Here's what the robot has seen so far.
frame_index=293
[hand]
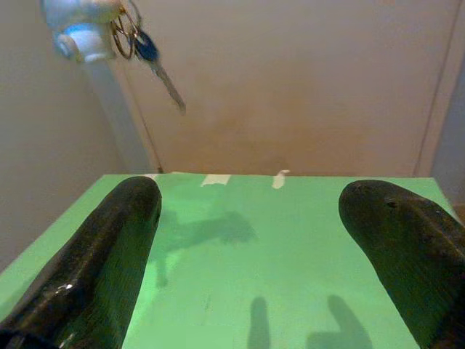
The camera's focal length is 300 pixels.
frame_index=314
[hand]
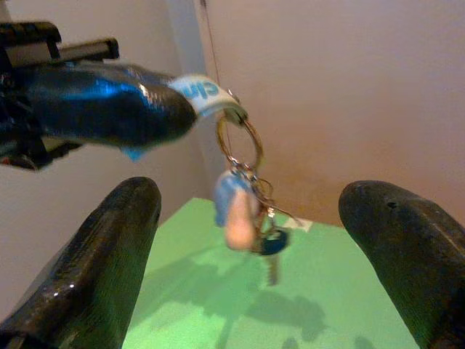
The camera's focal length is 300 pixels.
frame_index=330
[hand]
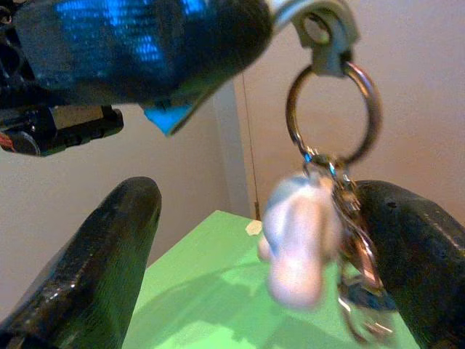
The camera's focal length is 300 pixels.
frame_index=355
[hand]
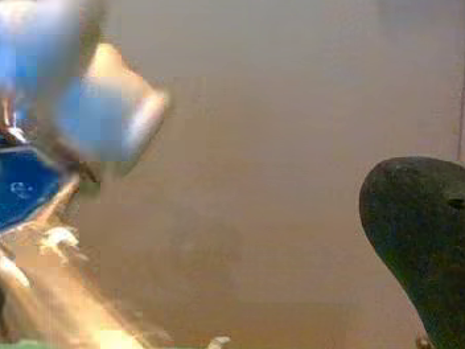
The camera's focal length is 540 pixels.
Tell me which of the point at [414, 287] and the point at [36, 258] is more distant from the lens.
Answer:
The point at [414, 287]
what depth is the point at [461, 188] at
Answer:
About 8.5cm
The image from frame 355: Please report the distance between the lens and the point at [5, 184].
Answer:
About 7.6cm
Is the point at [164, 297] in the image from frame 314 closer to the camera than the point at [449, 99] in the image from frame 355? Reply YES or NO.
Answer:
YES
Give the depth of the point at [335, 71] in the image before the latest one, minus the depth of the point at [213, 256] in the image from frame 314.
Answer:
-43.6cm
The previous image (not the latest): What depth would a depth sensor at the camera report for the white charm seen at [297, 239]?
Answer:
About 8.9cm
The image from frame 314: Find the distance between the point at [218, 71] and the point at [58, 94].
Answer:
About 85.1cm
